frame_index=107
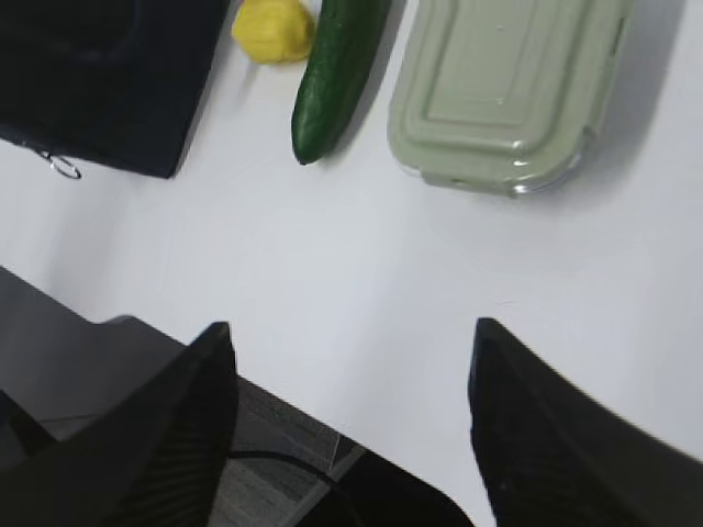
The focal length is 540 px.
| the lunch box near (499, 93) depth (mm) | 259 |
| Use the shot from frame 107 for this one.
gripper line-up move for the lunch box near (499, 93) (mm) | 75 to the right / 31 up |
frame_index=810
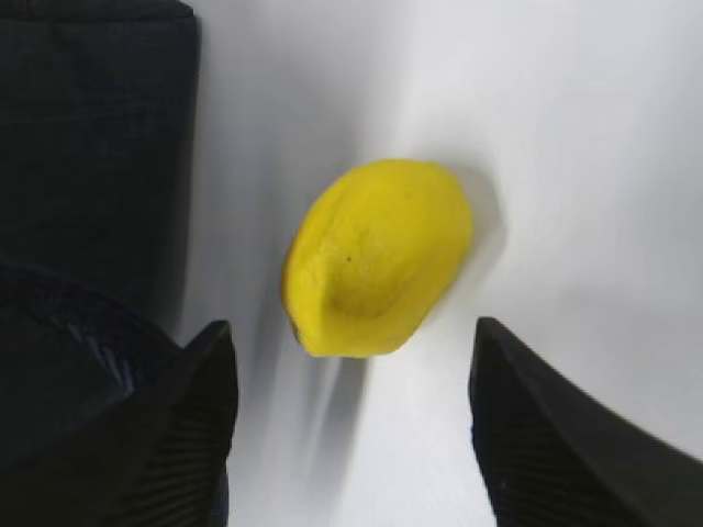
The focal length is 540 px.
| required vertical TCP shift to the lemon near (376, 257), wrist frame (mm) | 12 up |
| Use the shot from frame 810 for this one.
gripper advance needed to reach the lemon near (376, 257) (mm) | 27 |
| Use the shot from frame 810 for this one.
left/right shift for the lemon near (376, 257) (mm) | 8 to the right |
